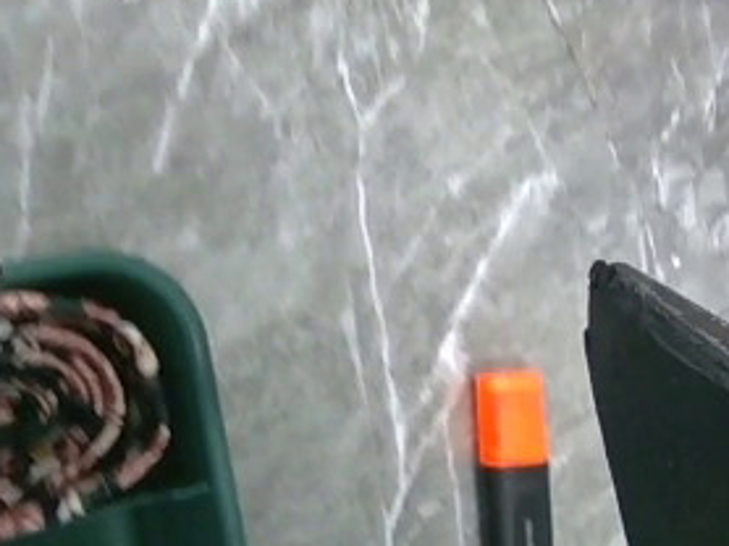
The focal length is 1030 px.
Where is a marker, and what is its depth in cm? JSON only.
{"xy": [510, 400], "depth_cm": 37.6}
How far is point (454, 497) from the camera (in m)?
0.376
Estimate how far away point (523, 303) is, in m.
0.407
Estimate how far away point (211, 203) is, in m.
0.364
